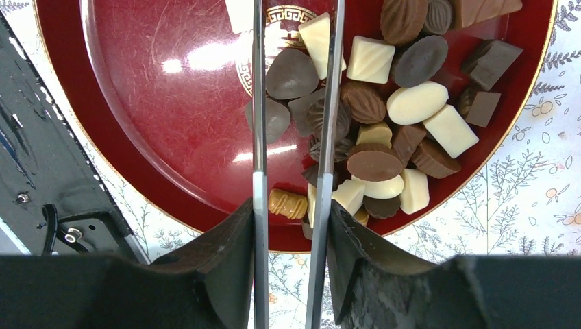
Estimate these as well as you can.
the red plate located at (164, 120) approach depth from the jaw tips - 9.2 centimeters
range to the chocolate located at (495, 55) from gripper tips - 14.6 centimeters
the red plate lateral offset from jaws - Left by 9.9 centimeters
